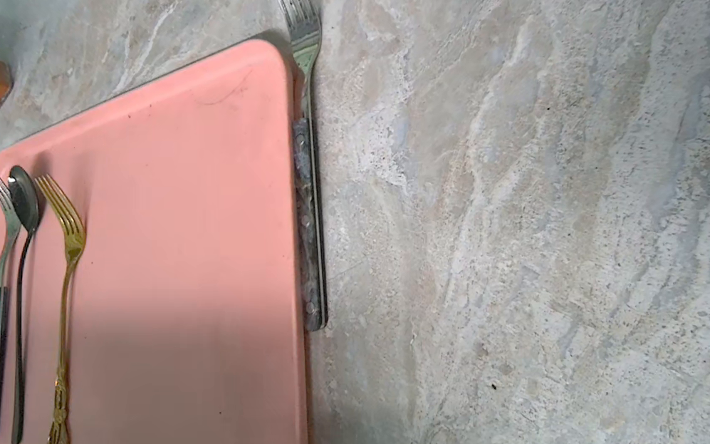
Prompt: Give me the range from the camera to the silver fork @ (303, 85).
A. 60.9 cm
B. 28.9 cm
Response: B

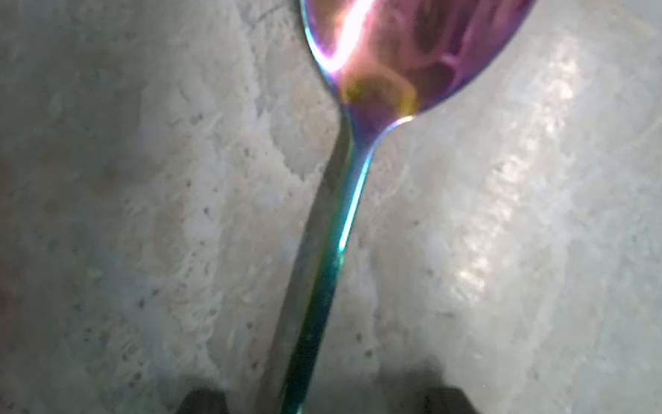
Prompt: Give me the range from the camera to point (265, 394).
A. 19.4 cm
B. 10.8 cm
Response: B

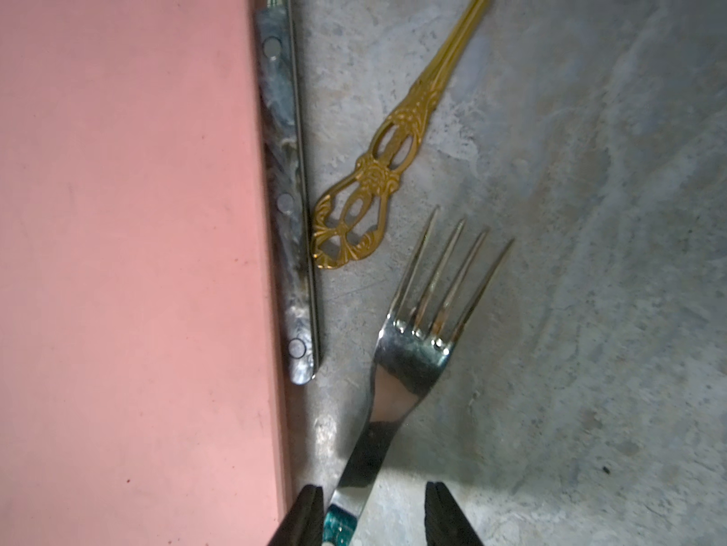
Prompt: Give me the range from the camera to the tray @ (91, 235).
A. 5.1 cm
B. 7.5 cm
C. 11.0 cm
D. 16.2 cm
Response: C

